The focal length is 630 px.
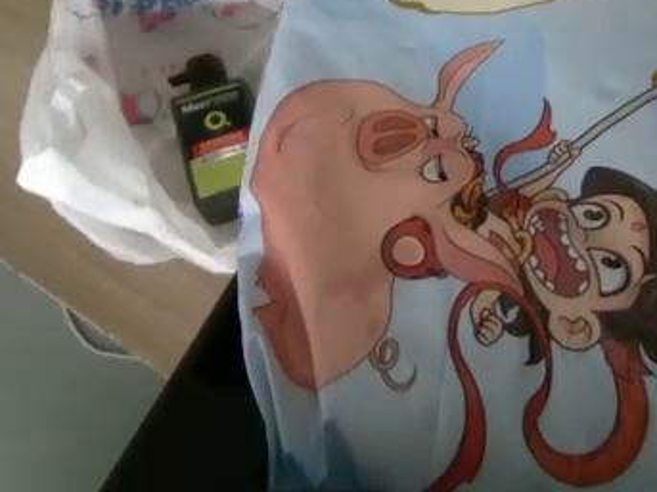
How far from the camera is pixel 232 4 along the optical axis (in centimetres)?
54.7

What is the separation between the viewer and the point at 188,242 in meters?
0.43

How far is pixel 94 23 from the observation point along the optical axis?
0.51 m

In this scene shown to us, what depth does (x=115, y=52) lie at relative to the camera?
0.54 meters

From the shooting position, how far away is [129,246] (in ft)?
1.57

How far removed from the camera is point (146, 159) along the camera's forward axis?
1.459ft
